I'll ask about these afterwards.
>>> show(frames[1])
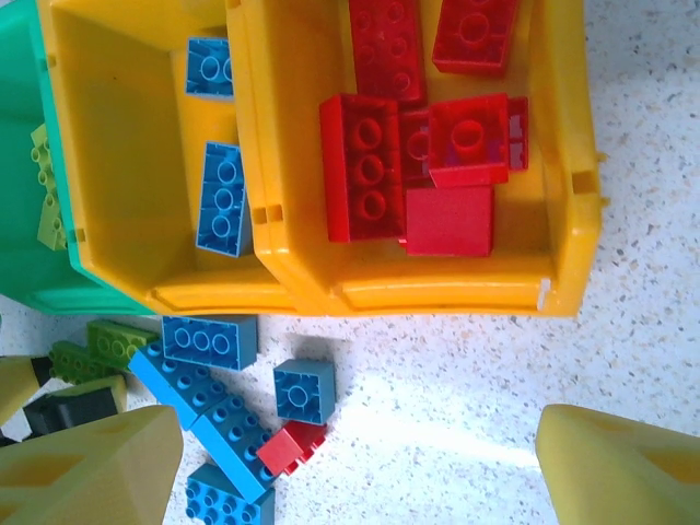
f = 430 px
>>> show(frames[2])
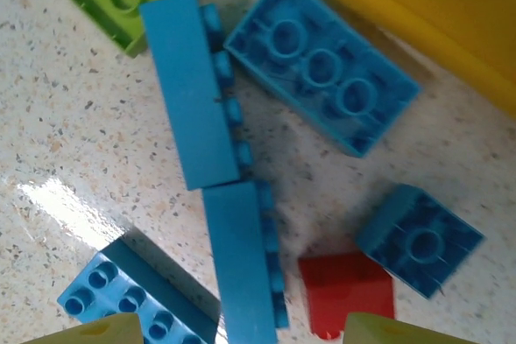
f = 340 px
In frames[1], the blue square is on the left.
